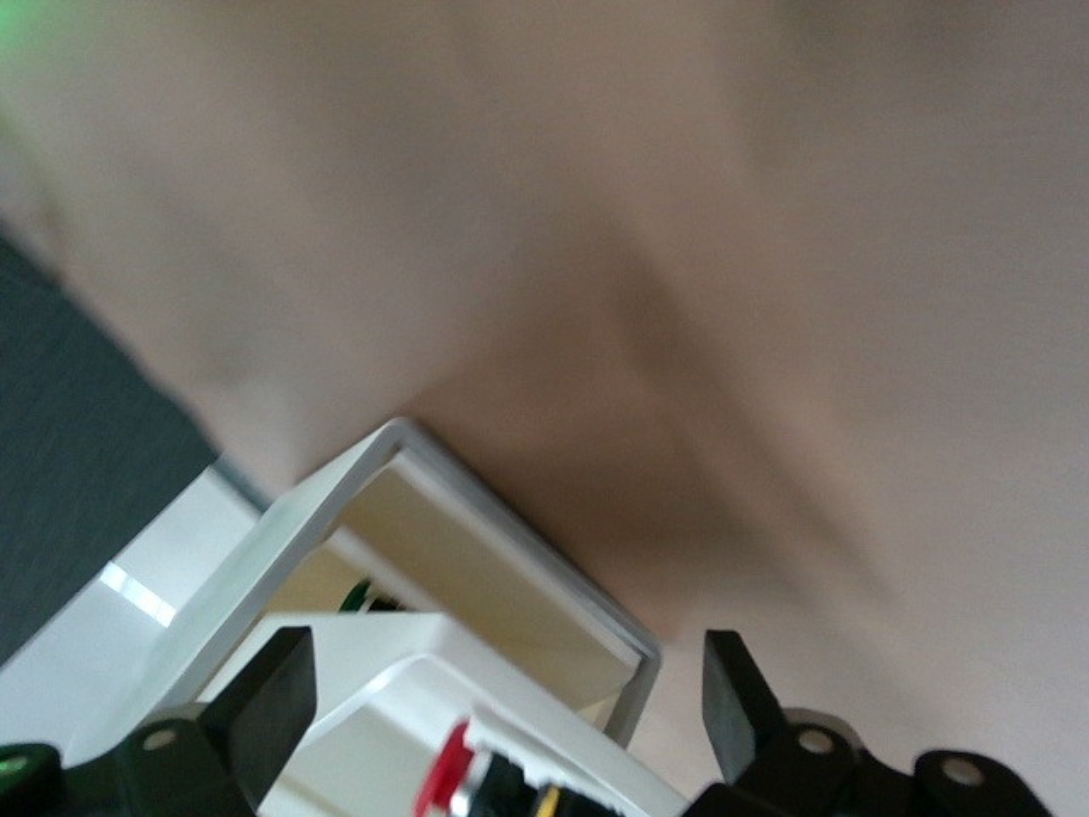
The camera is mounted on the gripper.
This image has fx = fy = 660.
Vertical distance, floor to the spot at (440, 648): 149 millimeters
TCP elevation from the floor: 148 millimeters
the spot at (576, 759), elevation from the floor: 147 millimeters
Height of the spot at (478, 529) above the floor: 25 millimeters
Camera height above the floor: 184 millimeters
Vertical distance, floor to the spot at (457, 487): 15 millimeters
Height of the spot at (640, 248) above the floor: 0 millimeters
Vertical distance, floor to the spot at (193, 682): 197 millimeters
